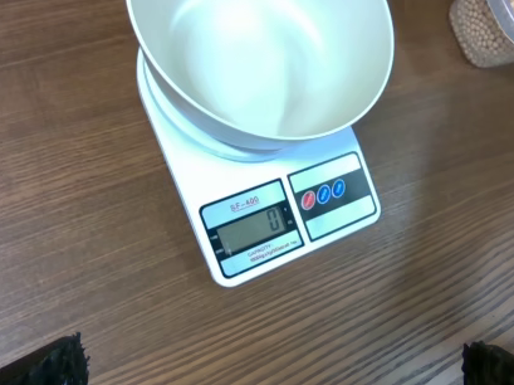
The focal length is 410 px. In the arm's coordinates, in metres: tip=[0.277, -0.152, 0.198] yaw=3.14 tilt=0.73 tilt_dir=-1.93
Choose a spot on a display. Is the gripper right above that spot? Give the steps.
Display: at (240, 234)
Spot straight below the gripper: (195, 324)
Offset right in the image ≈ 0.028 m
Offset up in the image ≈ 0.064 m
Image right, in the arm's axes = (cos(yaw), sin(yaw)) = (cos(3.14), sin(3.14)) = (-1.000, 0.002)
Image up, in the arm's axes = (-sin(yaw), cos(yaw)) = (-0.002, -1.000)
Move = offset right × image right + offset up × image up = 0.028 × (-1.000, 0.002) + 0.064 × (-0.002, -1.000) = (-0.028, -0.064) m
Goal = tip + move = (0.277, -0.152) + (-0.028, -0.064) = (0.249, -0.216) m
Length of the move = √((-0.028)² + (-0.064)²) = 0.070 m
Lined up (within 0.02 m)? 0.070 ≥ 0.02, so no
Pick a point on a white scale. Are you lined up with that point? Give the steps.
White scale: at (274, 204)
Spot straight below the gripper: (195, 324)
Offset right in the image ≈ 0.053 m
Offset up in the image ≈ 0.088 m
Image right, in the arm's axes = (cos(yaw), sin(yaw)) = (cos(3.14), sin(3.14)) = (-1.000, 0.002)
Image up, in the arm's axes = (-sin(yaw), cos(yaw)) = (-0.002, -1.000)
Move = offset right × image right + offset up × image up = 0.053 × (-1.000, 0.002) + 0.088 × (-0.002, -1.000) = (-0.053, -0.088) m
Goal = tip + move = (0.277, -0.152) + (-0.053, -0.088) = (0.224, -0.240) m
Length of the move = √((-0.053)² + (-0.088)²) = 0.103 m
Lined up (within 0.02 m)? 0.103 ≥ 0.02, so no
